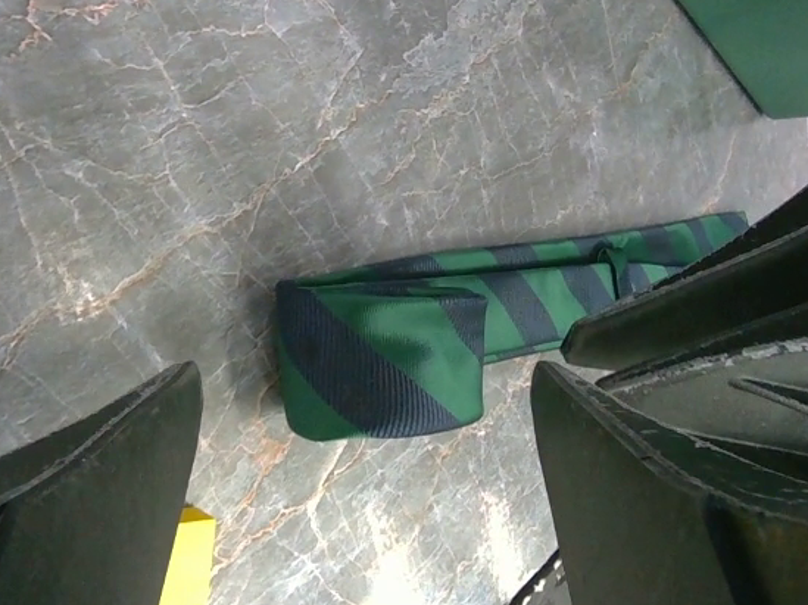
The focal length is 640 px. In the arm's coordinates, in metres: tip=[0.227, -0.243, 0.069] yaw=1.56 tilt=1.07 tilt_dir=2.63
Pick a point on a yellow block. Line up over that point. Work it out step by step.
Yellow block: at (183, 598)
Going straight down, the gripper lands at: (234, 360)
Gap right in the picture ≈ -0.022 m
Gap up in the picture ≈ -0.063 m
Picture right, in the arm's axes = (cos(yaw), sin(yaw)) = (cos(1.56), sin(1.56)) = (0.011, 1.000)
Picture up, in the arm's axes = (-sin(yaw), cos(yaw)) = (-1.000, 0.011)
Move = gap right · picture right + gap up · picture up = -0.022 · (0.011, 1.000) + (-0.063) · (-1.000, 0.011) = (0.063, -0.023) m
Goal = tip + move = (0.227, -0.243) + (0.063, -0.023) = (0.290, -0.266) m
Length of the move = √(0.063² + (-0.023)²) = 0.067 m
Lined up before moving (within 0.02 m)? 0.067 ≥ 0.02, so no
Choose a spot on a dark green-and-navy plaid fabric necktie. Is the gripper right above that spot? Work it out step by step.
Dark green-and-navy plaid fabric necktie: at (396, 326)
Going straight down, the gripper lands at: (234, 360)
Gap right in the picture ≈ 0.025 m
Gap up in the picture ≈ 0.010 m
Picture right, in the arm's axes = (cos(yaw), sin(yaw)) = (cos(1.56), sin(1.56)) = (0.011, 1.000)
Picture up, in the arm's axes = (-sin(yaw), cos(yaw)) = (-1.000, 0.011)
Move = gap right · picture right + gap up · picture up = 0.025 · (0.011, 1.000) + 0.010 · (-1.000, 0.011) = (-0.010, 0.025) m
Goal = tip + move = (0.227, -0.243) + (-0.010, 0.025) = (0.217, -0.218) m
Length of the move = √((-0.010)² + 0.025²) = 0.027 m
Lined up (within 0.02 m)? 0.027 ≥ 0.02, so no
